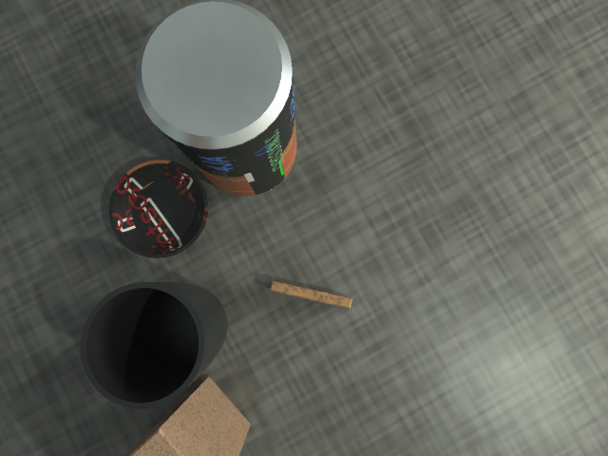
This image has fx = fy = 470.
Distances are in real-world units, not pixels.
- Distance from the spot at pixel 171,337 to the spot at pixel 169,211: 81 mm
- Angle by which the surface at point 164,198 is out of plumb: 90 deg
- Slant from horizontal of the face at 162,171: 55 deg
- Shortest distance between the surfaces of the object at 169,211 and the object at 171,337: 17 mm
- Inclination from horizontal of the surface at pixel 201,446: 90 deg
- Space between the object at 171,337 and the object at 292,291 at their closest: 31 mm
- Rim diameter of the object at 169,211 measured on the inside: 58 mm
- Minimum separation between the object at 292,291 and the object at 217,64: 57 mm
